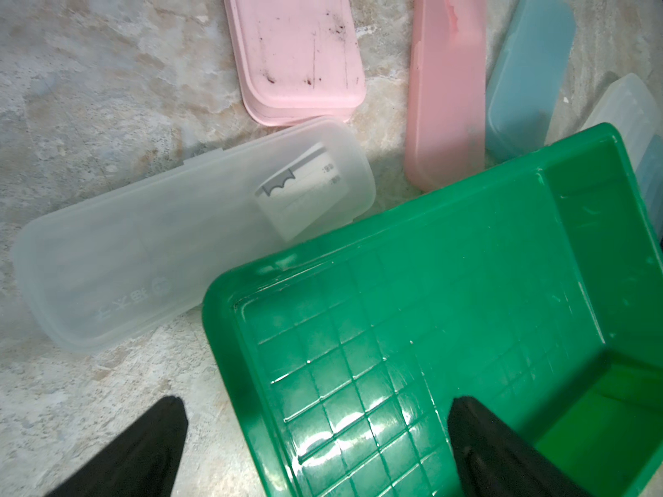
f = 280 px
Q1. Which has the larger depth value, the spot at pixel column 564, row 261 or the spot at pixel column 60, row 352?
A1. spot at pixel column 564, row 261

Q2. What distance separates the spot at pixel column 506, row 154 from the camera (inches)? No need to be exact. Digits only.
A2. 12

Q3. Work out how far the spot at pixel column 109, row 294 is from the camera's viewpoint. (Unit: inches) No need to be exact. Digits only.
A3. 6

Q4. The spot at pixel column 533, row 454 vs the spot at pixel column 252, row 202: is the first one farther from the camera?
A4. no

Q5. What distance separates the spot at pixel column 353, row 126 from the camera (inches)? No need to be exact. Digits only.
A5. 9

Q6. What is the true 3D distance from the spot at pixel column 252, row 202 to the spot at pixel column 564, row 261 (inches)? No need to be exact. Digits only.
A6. 12

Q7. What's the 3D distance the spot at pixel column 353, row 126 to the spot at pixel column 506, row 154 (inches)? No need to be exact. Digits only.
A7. 7

